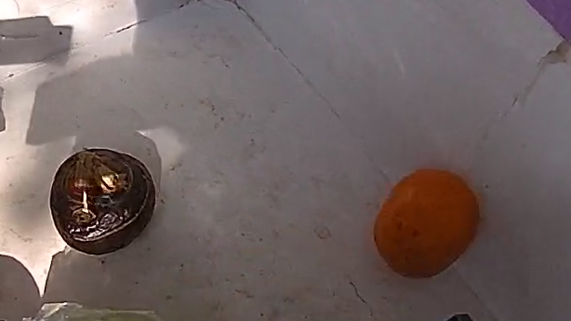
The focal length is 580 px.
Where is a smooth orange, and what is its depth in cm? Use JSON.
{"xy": [427, 218], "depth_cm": 19.9}
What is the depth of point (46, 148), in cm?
23.7
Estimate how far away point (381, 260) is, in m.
0.22
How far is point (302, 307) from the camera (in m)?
0.21
